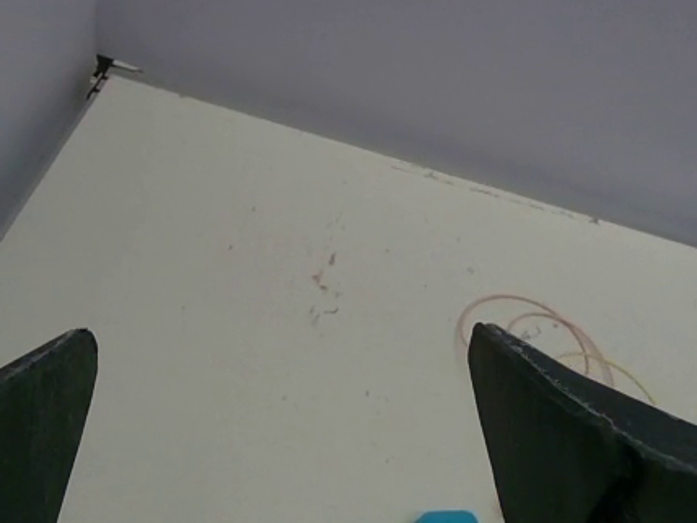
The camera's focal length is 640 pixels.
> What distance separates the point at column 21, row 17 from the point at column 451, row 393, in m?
They're about 0.533 meters apart.
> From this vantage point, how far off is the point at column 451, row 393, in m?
It's 0.606 meters away.
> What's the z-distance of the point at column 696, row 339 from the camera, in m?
It's roughly 0.759 meters from the lens.
